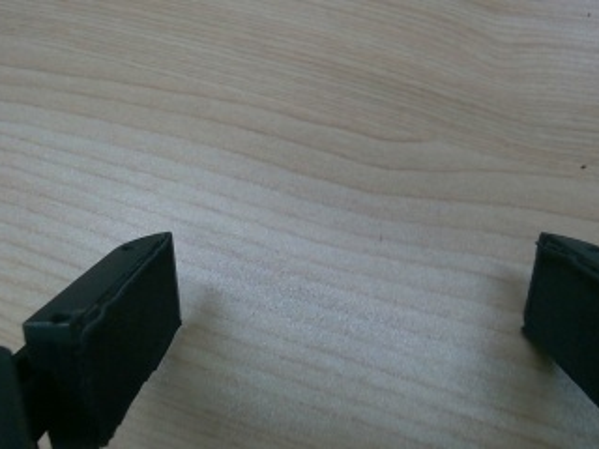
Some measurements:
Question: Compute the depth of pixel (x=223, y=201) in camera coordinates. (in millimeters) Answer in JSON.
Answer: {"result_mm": 117}

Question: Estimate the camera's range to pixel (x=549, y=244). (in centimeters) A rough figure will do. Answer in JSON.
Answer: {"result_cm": 8}

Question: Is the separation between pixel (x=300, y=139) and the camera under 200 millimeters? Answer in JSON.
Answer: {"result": true}

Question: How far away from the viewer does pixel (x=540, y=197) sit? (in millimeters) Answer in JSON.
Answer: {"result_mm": 108}

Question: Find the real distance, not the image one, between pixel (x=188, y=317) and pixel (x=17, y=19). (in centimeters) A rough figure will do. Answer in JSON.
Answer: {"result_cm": 14}

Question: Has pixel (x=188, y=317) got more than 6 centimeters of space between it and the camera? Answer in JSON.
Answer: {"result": true}

